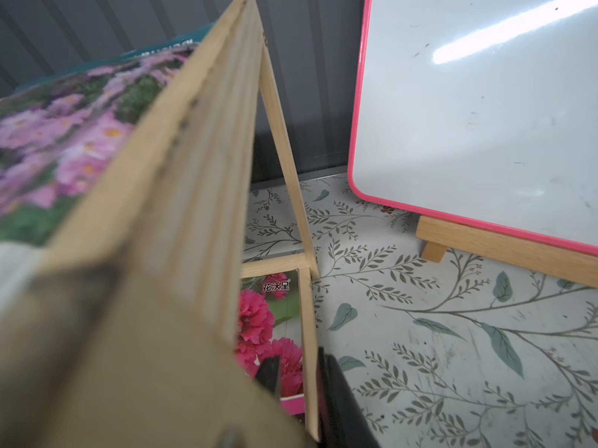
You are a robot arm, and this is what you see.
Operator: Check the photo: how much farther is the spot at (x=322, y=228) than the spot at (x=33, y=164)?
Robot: 25.1 centimetres
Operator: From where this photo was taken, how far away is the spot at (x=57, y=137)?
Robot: 7.9 centimetres
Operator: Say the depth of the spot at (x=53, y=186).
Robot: 6.3 centimetres
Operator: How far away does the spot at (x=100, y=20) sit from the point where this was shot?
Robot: 29.6 centimetres
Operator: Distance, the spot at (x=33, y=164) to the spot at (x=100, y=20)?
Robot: 34.7 centimetres
